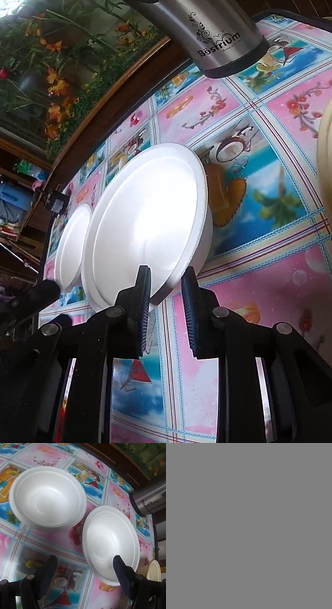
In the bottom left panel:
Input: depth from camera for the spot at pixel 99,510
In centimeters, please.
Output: 17.5 centimeters
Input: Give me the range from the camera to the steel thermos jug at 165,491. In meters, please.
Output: 0.245 meters
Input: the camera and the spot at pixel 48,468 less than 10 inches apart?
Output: yes
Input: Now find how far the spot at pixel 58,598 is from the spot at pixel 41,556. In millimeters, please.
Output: 79 millimeters
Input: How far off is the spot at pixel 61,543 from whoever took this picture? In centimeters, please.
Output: 17.6 centimeters
